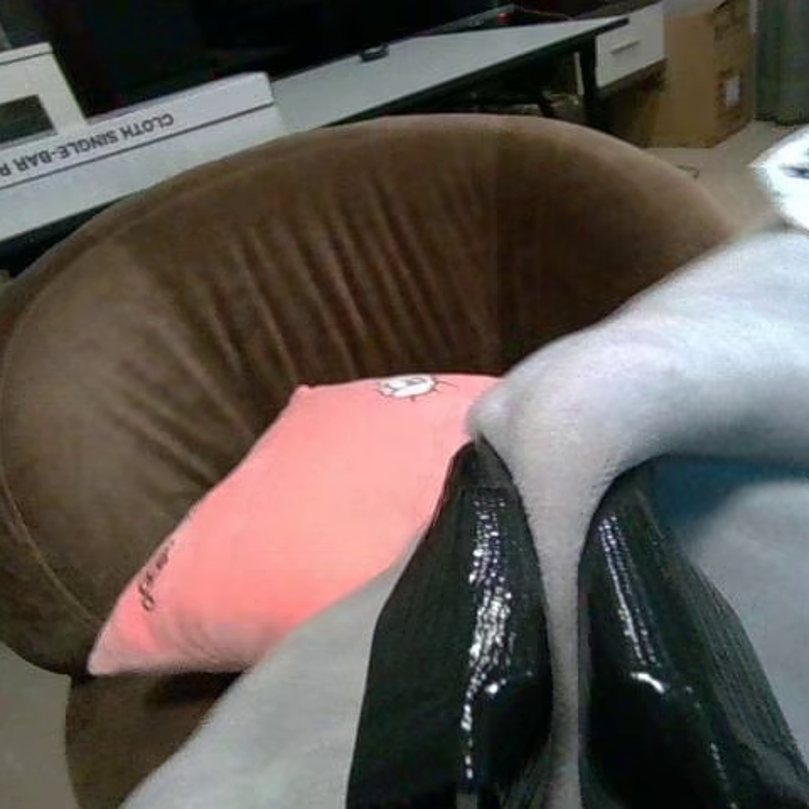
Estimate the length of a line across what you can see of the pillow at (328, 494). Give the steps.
Real size: about 35.2 cm
Edge pixels: (174, 671), (431, 377)
Size in the image = sqrt((431 - 174)^2 + (671 - 377)^2) = 390 px
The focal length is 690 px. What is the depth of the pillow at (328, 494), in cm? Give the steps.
Depth = focal length * real size / size in the image = 690 * 35.2 / 390 = 62.3 cm
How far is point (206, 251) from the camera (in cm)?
78.9
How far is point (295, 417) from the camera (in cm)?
72.0
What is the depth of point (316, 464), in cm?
62.2
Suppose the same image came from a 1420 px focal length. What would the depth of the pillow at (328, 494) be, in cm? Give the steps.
Depth = focal length * real size / size in the image = 1420 * 35.2 / 390 = 128.2 cm
